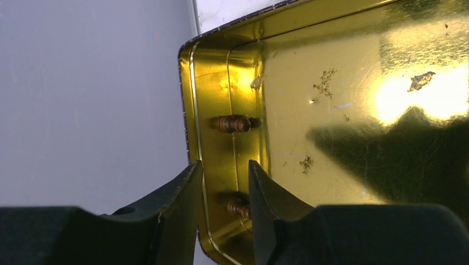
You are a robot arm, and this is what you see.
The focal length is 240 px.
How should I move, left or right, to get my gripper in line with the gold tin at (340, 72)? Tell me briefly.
Pretty sure it's right.
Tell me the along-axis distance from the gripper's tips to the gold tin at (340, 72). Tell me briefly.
Roughly 3.8 centimeters ahead of the tips.
